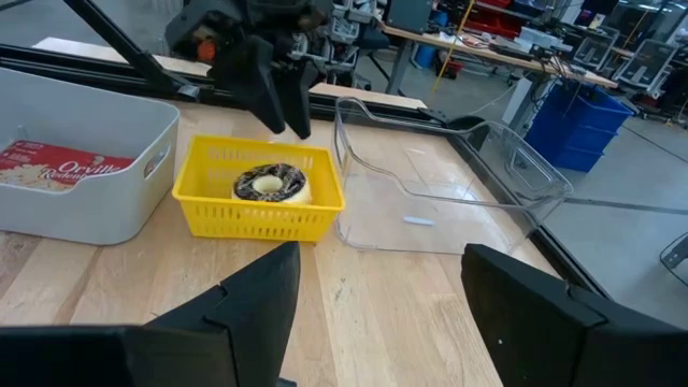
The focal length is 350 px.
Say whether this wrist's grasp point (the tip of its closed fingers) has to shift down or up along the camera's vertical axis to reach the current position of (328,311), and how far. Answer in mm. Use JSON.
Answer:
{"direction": "down", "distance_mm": 82}

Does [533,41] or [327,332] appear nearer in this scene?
[327,332]

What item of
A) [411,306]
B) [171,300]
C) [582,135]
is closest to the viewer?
[171,300]

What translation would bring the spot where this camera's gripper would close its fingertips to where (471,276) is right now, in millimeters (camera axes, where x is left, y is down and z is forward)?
(-25, 5, -12)

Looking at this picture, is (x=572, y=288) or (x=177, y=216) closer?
(x=572, y=288)

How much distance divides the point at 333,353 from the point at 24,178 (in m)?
0.323

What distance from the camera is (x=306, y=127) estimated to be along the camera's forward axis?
0.345m

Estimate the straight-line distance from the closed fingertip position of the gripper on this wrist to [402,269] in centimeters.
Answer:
26.6

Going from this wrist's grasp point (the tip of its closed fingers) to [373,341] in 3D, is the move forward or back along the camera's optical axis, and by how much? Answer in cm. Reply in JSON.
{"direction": "forward", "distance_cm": 17.9}

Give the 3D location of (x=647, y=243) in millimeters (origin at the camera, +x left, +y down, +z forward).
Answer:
(-2025, 325, 2300)

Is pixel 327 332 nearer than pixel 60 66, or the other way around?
pixel 327 332

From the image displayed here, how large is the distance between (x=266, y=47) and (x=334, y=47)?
6.587ft

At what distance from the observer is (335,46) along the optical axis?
213.3cm

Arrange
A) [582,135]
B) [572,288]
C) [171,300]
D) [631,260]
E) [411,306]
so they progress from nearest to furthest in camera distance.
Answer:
[572,288] < [171,300] < [411,306] < [631,260] < [582,135]

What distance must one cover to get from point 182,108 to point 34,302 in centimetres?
34.5

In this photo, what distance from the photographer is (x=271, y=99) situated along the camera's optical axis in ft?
0.976

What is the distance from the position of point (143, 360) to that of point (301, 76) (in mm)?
342

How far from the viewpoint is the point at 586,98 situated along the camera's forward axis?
2741 millimetres

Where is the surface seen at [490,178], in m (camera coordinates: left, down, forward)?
(-0.232, -0.026, 0.553)

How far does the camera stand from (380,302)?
0.322 meters

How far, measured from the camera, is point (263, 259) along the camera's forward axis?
3.54 inches

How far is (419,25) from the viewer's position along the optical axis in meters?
2.071

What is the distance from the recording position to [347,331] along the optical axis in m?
0.290

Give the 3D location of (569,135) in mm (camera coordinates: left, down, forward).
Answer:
(-1810, -478, 2786)

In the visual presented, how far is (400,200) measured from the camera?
34.7 centimetres

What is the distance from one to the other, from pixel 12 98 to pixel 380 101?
0.573m

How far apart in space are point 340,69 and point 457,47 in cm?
72.5
